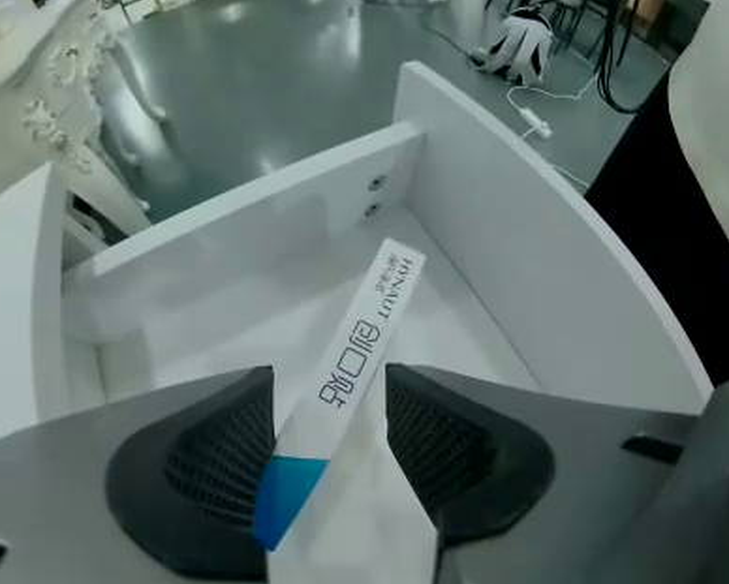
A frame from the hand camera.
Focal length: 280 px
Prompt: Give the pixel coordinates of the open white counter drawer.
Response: (528, 222)

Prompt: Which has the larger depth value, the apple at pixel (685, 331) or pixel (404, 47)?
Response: Not in this picture

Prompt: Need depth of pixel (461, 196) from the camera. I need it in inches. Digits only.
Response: 6.4

